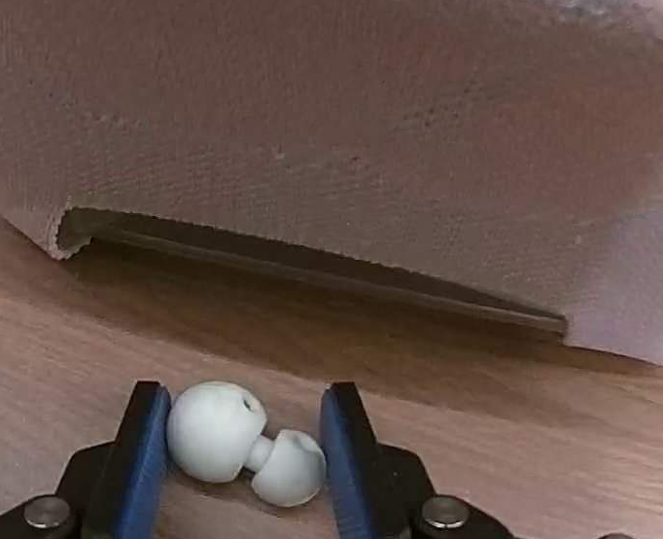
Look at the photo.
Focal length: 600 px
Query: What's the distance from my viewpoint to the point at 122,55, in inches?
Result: Around 3.1in.
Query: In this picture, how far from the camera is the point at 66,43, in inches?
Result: Close to 3.1in.
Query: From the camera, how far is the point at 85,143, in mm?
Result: That's 104mm.
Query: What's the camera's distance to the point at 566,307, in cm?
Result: Roughly 12.6cm.
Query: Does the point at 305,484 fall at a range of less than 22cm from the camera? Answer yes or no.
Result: yes
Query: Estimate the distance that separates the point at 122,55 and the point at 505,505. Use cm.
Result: approx 12.0cm
